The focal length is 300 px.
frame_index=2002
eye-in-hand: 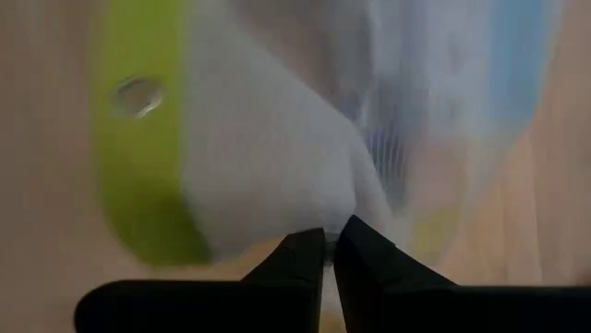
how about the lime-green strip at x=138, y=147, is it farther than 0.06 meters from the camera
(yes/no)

Yes.

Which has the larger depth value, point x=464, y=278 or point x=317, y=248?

Point x=464, y=278.

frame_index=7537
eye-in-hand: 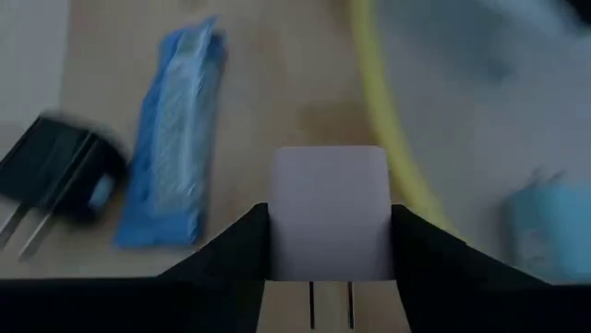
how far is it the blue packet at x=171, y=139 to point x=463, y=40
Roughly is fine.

Around 0.22 meters.

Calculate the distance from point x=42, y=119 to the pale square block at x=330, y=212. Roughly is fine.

Around 0.12 meters.

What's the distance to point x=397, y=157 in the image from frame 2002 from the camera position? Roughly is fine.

Around 0.20 meters.

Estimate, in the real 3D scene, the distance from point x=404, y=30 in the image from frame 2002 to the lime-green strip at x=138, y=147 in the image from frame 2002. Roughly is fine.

Around 0.17 meters.

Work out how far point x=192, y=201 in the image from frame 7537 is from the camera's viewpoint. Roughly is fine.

Around 0.14 meters.

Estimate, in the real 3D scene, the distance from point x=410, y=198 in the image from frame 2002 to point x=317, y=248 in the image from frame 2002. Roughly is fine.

Around 0.16 meters.

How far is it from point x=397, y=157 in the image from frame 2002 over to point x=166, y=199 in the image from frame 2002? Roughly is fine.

Around 0.14 meters.

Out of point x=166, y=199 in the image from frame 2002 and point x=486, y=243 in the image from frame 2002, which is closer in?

Point x=166, y=199 in the image from frame 2002.

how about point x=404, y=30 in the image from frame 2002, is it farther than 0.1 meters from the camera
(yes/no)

Yes.

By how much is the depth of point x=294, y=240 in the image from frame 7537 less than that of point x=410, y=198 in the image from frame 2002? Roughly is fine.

0.12 meters.

